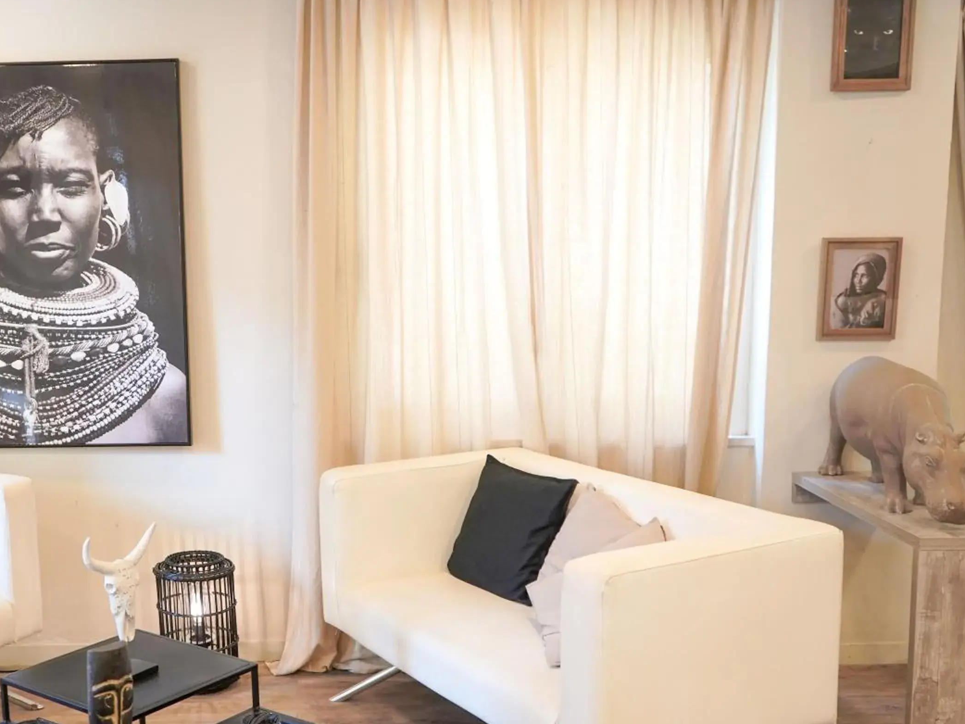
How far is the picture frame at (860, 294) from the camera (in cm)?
346.7
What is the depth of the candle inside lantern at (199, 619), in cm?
353.7
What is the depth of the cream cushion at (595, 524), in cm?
288.5
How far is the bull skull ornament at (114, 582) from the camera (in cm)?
261.5
